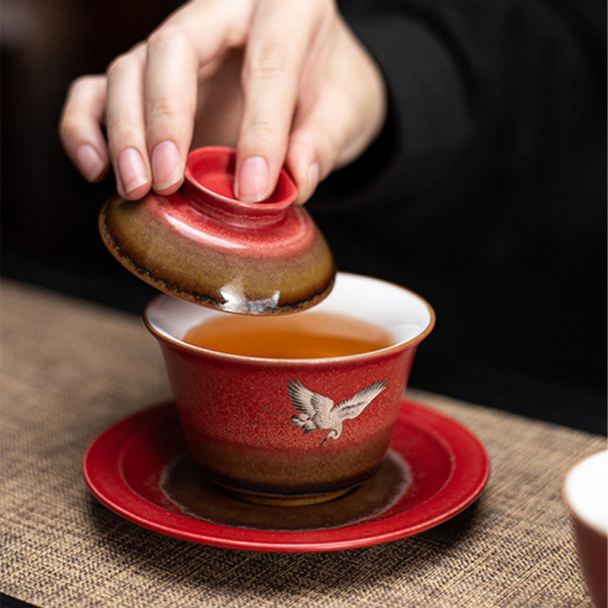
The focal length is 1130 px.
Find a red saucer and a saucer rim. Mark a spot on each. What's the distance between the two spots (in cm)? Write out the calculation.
Red saucer: at (405, 515), depth ~ 32.3 cm
Saucer rim: at (289, 541), depth ~ 30.7 cm
Difference in the image plane ~ 3.3 cm
Depth difference = 32.3 - 30.7 = 1.6 cm
Total distance = sqrt(difference in the image plane**2 + depth difference**2) = sqrt(3.3**2 + 1.6**2) = 3.7 cm
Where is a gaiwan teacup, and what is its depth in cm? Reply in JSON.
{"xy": [292, 387], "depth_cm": 32.8}
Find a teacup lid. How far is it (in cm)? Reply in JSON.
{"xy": [222, 242], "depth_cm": 33.3}
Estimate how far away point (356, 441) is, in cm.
34.5
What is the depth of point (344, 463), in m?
0.34
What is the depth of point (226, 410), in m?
0.34
